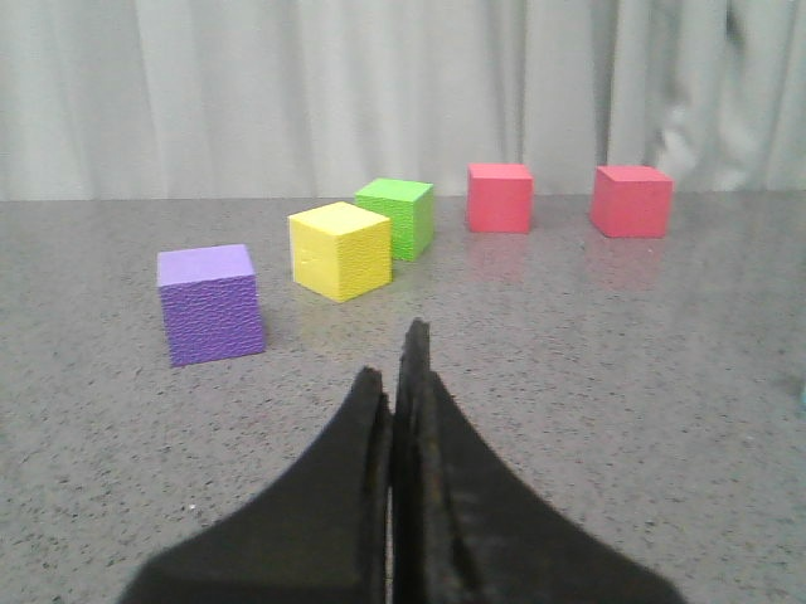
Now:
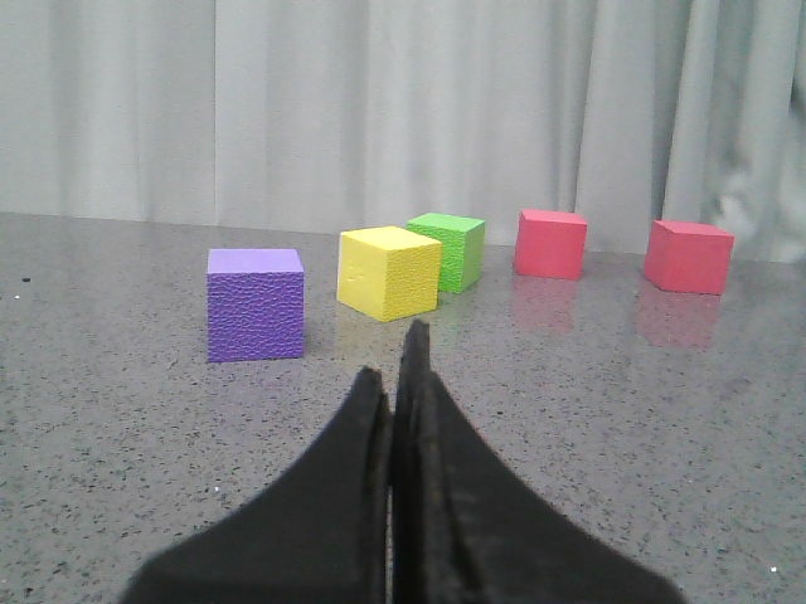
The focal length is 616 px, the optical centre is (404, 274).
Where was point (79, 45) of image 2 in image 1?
out of view
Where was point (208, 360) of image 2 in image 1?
[172, 365]
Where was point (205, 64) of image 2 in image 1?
[134, 32]
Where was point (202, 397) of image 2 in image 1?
[169, 407]
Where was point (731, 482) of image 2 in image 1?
[658, 448]
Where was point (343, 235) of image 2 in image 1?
[291, 219]
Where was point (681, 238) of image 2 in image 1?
[624, 187]
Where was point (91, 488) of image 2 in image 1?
[74, 518]
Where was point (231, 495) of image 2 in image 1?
[206, 511]
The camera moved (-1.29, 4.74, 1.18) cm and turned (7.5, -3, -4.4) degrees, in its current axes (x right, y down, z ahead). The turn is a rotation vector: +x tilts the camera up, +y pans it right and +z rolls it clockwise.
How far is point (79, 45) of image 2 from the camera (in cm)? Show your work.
Match in image 1: out of view, so can't triangulate
Depth by eye: about 71.2 cm
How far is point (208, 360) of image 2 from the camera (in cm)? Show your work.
Match in image 1: (172, 365)
Lens distortion: small
With the camera's turn undone = (172, 365) rotated by (-7.5, 3, 4.4) degrees = (193, 430)
Shift in y = 430 - 360 = 70 px
Pixels from centre = 430 - 274 = 156 px
Depth = (focal length * move down - pixels from centre * move ahead) / shift = (616 * 4.74 - 156 * 1.18) / 70 = (2919.84 - 184.08) / 70 = 2735.76 / 70 = 39.1 cm
